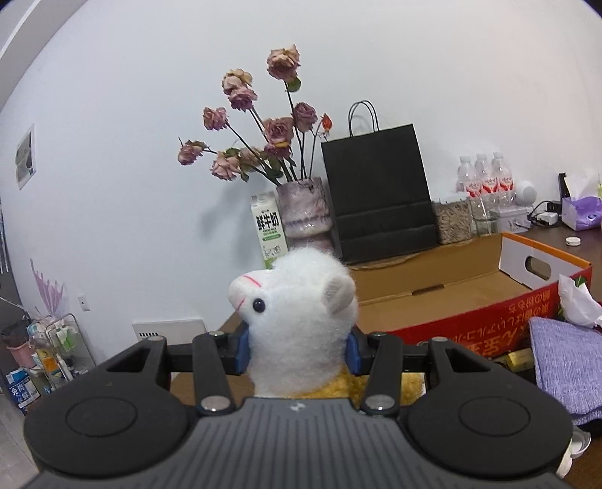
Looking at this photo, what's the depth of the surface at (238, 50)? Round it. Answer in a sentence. The estimated depth of the surface at (238, 50) from the camera is 30 inches.
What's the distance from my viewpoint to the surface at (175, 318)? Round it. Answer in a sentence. In camera coordinates, the surface at (175, 318) has a depth of 41 inches.
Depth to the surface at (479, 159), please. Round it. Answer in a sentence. Looking through the camera, the surface at (479, 159) is about 27 inches away.
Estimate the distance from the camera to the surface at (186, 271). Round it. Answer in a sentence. The camera sees the surface at (186, 271) at a depth of 39 inches.
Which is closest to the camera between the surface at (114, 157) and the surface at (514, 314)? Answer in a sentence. Comparing how far the surface at (114, 157) and the surface at (514, 314) are from the camera, the nearer is the surface at (514, 314).
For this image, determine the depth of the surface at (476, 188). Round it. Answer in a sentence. The depth at the surface at (476, 188) is 26 inches.
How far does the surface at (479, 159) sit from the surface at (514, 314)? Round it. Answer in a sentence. The surface at (514, 314) and the surface at (479, 159) are 26 inches apart.
